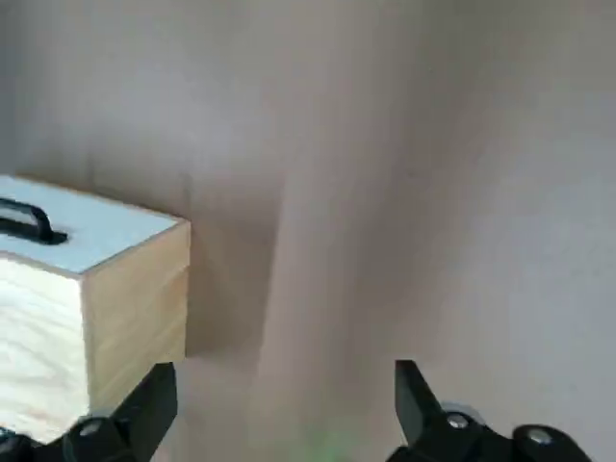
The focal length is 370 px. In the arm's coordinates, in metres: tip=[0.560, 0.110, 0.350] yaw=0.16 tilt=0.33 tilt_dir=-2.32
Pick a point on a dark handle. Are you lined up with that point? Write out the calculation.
Dark handle: pixel (39, 233)
Spot straight below the gripper: (374, 193)
Gap right in the image: about -0.358 m
Gap up in the image: about -0.028 m
Image right, in the arm's axes = (cos(yaw), sin(yaw)) = (cos(0.16), sin(0.16)) = (0.987, 0.159)
Image up, in the arm's axes = (-sin(yaw), cos(yaw)) = (-0.159, 0.987)
Move = gap right * image right + gap up * image up = -0.358 * (0.987, 0.159) + (-0.028) * (-0.159, 0.987) = (-0.349, -0.085) m
New position = tip + move = (0.560, 0.110) + (-0.349, -0.085) = (0.211, 0.025) m
Length of the move = sqrt((-0.349)^2 + (-0.085)^2) = 0.359 m
Lined up (within 0.02 m)? 0.359 >= 0.02, so no
